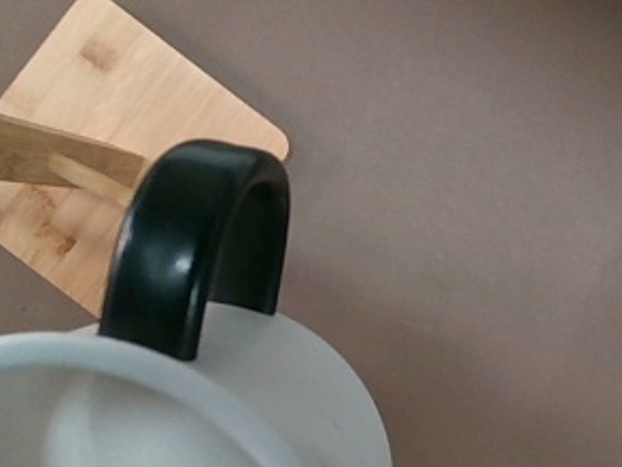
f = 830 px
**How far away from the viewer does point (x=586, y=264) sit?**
505 mm

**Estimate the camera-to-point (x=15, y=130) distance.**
358 mm

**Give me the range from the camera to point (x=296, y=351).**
169 mm

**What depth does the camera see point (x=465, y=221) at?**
512 mm

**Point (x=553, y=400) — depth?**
508 mm

